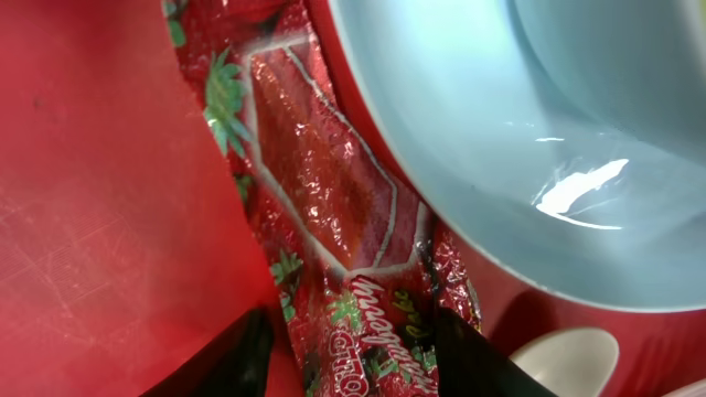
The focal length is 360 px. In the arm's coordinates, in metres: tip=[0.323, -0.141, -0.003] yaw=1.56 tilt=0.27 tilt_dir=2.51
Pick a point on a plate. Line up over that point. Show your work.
Plate: pixel (530, 145)
Spot straight below the gripper: (349, 324)
Gap right in the image ≈ 0.050 m
Gap up in the image ≈ 0.048 m
Image right, in the arm's axes = (cos(yaw), sin(yaw)) = (cos(1.56), sin(1.56)) = (0.011, 1.000)
Image up, in the arm's axes = (-sin(yaw), cos(yaw)) = (-1.000, 0.011)
Move = gap right × image right + gap up × image up = 0.050 × (0.011, 1.000) + 0.048 × (-1.000, 0.011) = (-0.047, 0.051) m
Target = tip + move = (0.323, -0.141) + (-0.047, 0.051) = (0.276, -0.090) m
Length of the move = √((-0.047)² + 0.051²) = 0.069 m
Lined up to begin with (within 0.02 m)? 0.069 ≥ 0.02, so no
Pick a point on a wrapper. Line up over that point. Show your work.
Wrapper: pixel (332, 210)
Spot straight below the gripper: (349, 324)
Gap right in the image ≈ -0.004 m
Gap up in the image ≈ 0.033 m
Image right, in the arm's axes = (cos(yaw), sin(yaw)) = (cos(1.56), sin(1.56)) = (0.011, 1.000)
Image up, in the arm's axes = (-sin(yaw), cos(yaw)) = (-1.000, 0.011)
Move = gap right × image right + gap up × image up = -0.004 × (0.011, 1.000) + 0.033 × (-1.000, 0.011) = (-0.033, -0.004) m
Target = tip + move = (0.323, -0.141) + (-0.033, -0.004) = (0.290, -0.145) m
Length of the move = √((-0.033)² + (-0.004)²) = 0.033 m
Lined up to begin with (within 0.02 m)? 0.033 ≥ 0.02, so no
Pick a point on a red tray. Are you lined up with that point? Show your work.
Red tray: pixel (100, 222)
Spot straight below the gripper: (349, 324)
Gap right in the image ≈ -0.060 m
Gap up in the image ≈ 0.029 m
Image right, in the arm's axes = (cos(yaw), sin(yaw)) = (cos(1.56), sin(1.56)) = (0.011, 1.000)
Image up, in the arm's axes = (-sin(yaw), cos(yaw)) = (-1.000, 0.011)
Move = gap right × image right + gap up × image up = -0.060 × (0.011, 1.000) + 0.029 × (-1.000, 0.011) = (-0.030, -0.060) m
Target = tip + move = (0.323, -0.141) + (-0.030, -0.060) = (0.293, -0.201) m
Length of the move = √((-0.030)² + (-0.060)²) = 0.067 m
Lined up (within 0.02 m)? 0.067 ≥ 0.02, so no
